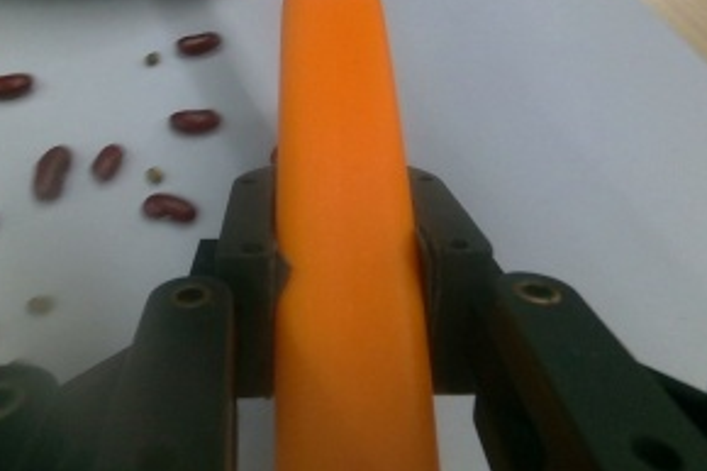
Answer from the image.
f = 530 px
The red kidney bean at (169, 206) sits fifteen centimetres from the camera.
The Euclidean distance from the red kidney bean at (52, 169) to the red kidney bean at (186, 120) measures four centimetres.
